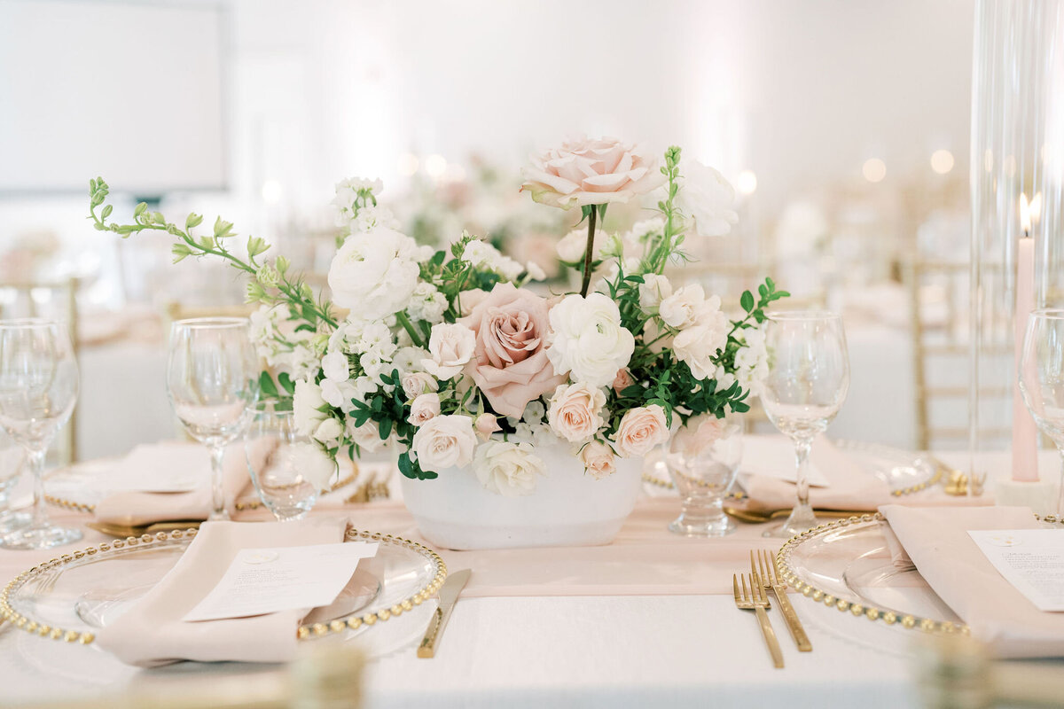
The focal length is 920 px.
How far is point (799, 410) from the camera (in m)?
0.91
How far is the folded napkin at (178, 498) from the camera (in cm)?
97.9
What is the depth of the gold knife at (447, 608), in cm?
71.0
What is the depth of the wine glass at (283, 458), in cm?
90.7
